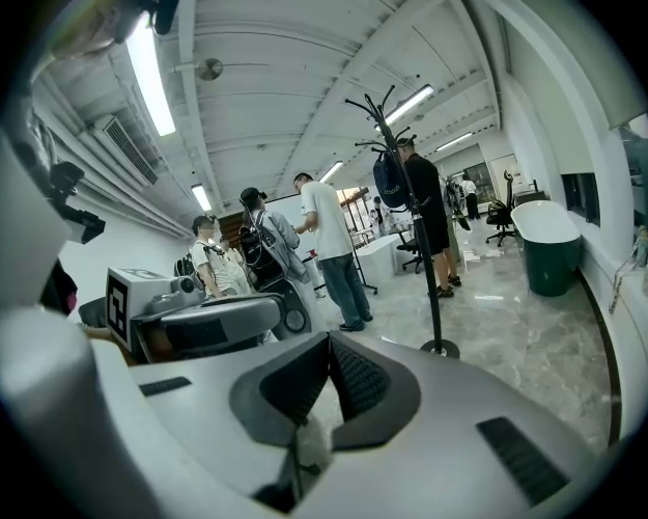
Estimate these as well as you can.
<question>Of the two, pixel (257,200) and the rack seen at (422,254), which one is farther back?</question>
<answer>Pixel (257,200).</answer>
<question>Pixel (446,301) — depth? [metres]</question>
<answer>1.420 metres.</answer>
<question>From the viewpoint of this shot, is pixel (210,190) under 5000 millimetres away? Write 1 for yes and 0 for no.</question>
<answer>1</answer>
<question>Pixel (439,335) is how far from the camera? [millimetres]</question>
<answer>867 millimetres.</answer>
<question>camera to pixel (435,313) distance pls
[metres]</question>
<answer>0.835 metres.</answer>
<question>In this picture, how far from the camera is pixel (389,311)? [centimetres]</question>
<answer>172.0 centimetres.</answer>
